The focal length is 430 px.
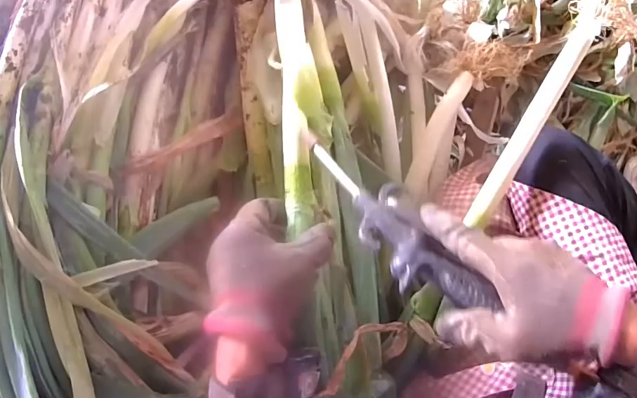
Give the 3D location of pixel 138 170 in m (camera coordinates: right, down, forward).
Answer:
(-0.187, -0.032, 0.419)

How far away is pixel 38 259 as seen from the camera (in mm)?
308

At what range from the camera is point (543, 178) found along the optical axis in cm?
40.2

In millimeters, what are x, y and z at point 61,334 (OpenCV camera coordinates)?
(-226, 113, 314)

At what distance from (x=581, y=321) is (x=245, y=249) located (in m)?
0.242

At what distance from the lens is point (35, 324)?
323 millimetres

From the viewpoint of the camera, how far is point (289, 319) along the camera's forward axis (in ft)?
1.040

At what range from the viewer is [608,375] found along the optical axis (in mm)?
244

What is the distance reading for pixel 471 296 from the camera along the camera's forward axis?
29.1 cm

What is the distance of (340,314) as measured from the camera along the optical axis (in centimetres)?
42.6

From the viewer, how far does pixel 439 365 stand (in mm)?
427

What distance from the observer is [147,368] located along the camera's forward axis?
0.379m

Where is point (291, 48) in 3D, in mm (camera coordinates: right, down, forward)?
(-28, -154, 421)

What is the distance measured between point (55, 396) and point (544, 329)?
1.338 feet
